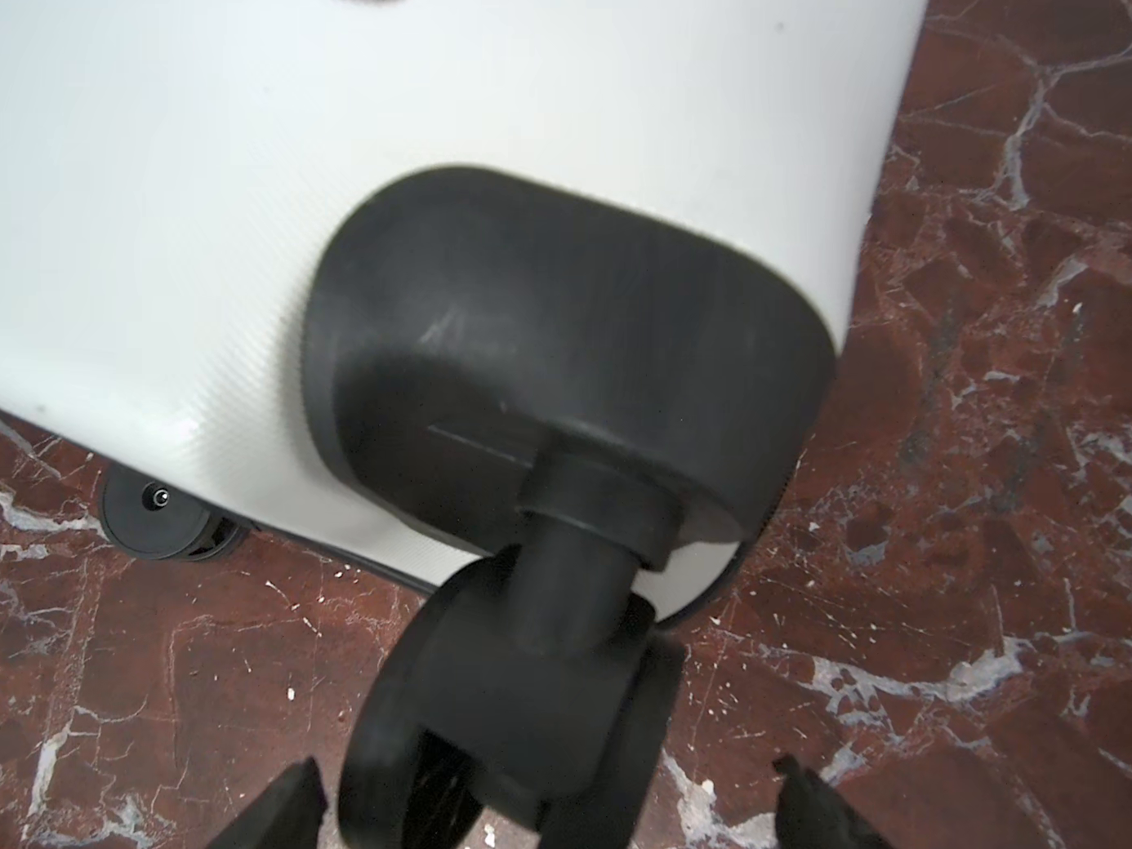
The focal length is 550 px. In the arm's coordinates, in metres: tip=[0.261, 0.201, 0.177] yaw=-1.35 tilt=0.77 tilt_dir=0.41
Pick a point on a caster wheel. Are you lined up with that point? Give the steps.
Caster wheel: pixel (160, 524)
Going straight down, the gripper lands at: (602, 700)
Error right in the picture ≈ -0.203 m
Error up in the picture ≈ 0.077 m
Picture right, in the arm's axes = (cos(yaw), sin(yaw)) = (cos(-1.35), sin(-1.35)) = (0.219, -0.976)
Picture up, in the arm's axes = (-sin(yaw), cos(yaw)) = (0.976, 0.219)
Move = error right × picture right + error up × picture up = -0.203 × (0.219, -0.976) + 0.077 × (0.976, 0.219) = (0.031, 0.215) m
Target = tip + move = (0.261, 0.201) + (0.031, 0.215) = (0.292, 0.416) m
Length of the move = √(0.031² + 0.215²) = 0.217 m
Lined up (within 0.02 m)? 0.217 ≥ 0.02, so no
